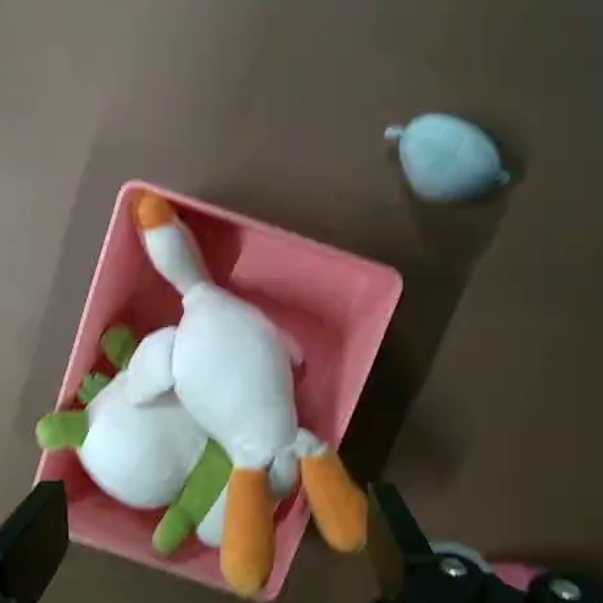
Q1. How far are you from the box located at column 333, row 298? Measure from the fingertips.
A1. 37.5 centimetres

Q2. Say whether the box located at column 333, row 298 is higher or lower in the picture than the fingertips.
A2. higher

